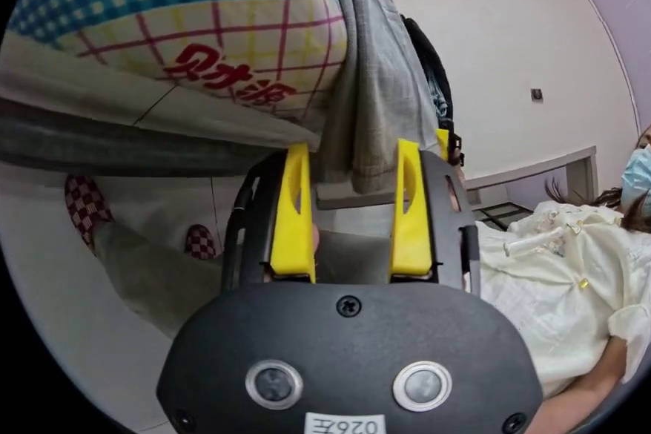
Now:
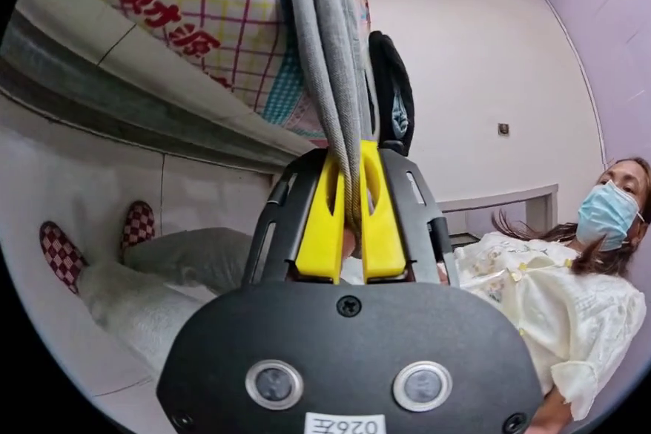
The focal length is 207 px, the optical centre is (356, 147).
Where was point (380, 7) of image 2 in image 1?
out of view
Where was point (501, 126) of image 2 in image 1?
[534, 91]
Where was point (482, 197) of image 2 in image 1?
[523, 166]
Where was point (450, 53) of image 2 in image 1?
[472, 22]
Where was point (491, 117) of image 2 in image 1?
[523, 83]
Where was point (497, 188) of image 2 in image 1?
[536, 155]
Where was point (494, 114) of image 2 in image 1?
[526, 79]
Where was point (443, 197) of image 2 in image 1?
[483, 173]
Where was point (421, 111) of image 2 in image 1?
[452, 86]
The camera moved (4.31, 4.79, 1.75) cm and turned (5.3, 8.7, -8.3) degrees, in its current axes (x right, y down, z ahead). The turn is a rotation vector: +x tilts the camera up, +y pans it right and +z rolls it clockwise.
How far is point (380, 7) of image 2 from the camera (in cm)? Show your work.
Same point in image 1: out of view, so can't triangulate
Depth ~ 152.2 cm
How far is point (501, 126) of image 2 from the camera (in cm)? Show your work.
Same point in image 1: (534, 91)
Lens distortion: too large to triangulate
Depth ~ 125.4 cm
